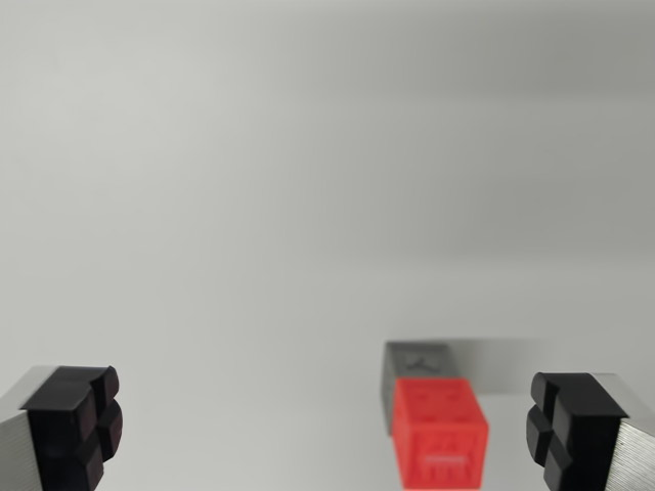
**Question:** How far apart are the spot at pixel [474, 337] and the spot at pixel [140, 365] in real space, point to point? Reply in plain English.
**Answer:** Roughly 29 centimetres.

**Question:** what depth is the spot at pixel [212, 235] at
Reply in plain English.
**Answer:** It's 41 centimetres away.

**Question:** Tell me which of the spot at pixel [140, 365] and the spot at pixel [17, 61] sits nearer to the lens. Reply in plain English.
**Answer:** The spot at pixel [17, 61] is in front.

